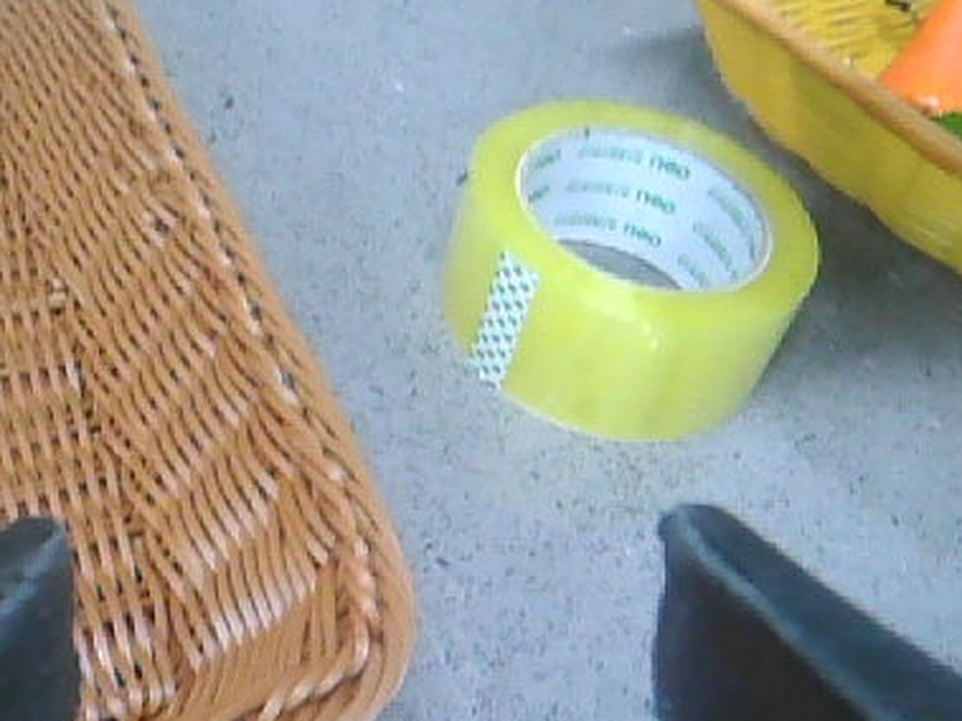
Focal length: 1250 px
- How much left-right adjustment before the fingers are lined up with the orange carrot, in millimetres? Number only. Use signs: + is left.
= -226
